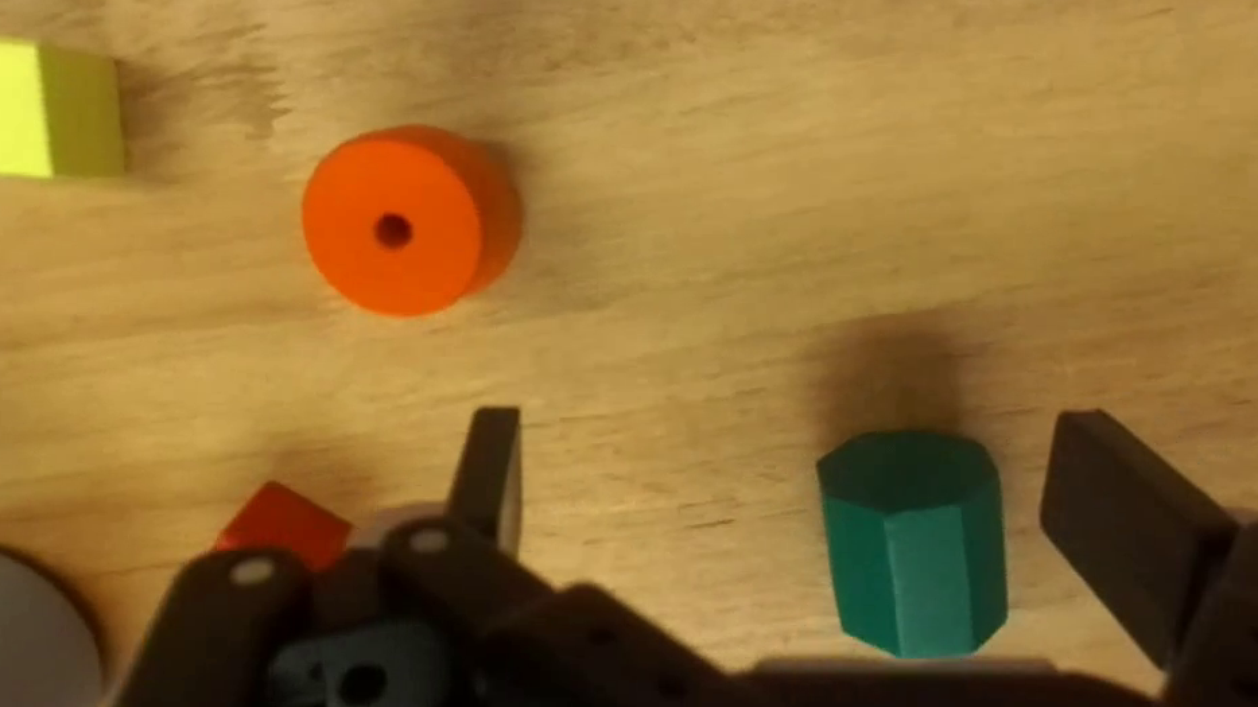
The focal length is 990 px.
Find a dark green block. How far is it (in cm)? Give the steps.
Pixel: (917, 552)
Opposite edges: (827, 550), (1004, 538)
Span in pixels = √((1004 − 827)² + (550 − 538)²) = 177 px
True span ≈ 3.8 cm
Distance from the camera = focal length × true span ÷ span in pixels = 990 × 3.8 ÷ 177 = 21.3 cm
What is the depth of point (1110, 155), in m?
0.21
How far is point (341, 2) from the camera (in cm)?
21.7
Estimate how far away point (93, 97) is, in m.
0.22
